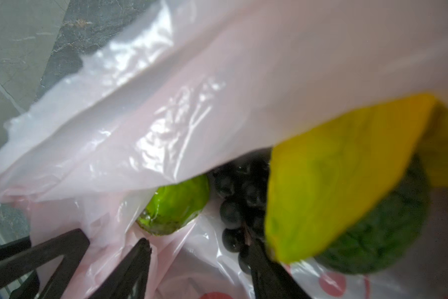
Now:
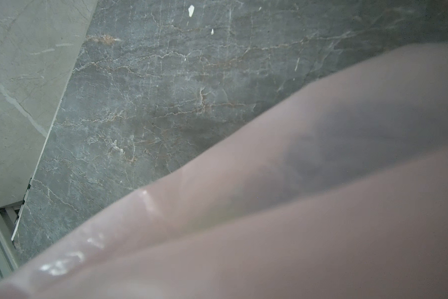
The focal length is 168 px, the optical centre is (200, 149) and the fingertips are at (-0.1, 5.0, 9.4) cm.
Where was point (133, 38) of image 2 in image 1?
[102, 20]
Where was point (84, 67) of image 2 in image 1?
[61, 48]
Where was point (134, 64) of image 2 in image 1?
[103, 41]
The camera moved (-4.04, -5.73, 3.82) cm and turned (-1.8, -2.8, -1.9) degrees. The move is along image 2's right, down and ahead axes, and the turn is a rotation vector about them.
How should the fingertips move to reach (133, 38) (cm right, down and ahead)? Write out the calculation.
Match in image 1: (102, 20)
Lens distortion: small, but non-square pixels can throw off triangulation
Estimated depth ≈ 18.7 cm
Right of the camera ≈ -7.5 cm
Down from the camera ≈ -11.6 cm
Offset = (right, down, depth) − fingertips = (-7.5, -11.6, 18.7) − (-0.1, 5.0, 9.4) = (-7.4, -16.6, 9.3) cm
Would the fingertips close on that exact spot? no
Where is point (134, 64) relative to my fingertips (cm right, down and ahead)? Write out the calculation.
Match in image 1: (103, 41)
Lens distortion: small, but non-square pixels can throw off triangulation
Estimated depth ≈ 18.4 cm
Right of the camera ≈ -7.2 cm
Down from the camera ≈ -8.7 cm
Offset = (right, down, depth) − fingertips = (-7.2, -8.7, 18.4) − (-0.1, 5.0, 9.4) = (-7.1, -13.7, 9.0) cm
Would the fingertips close on that exact spot? no
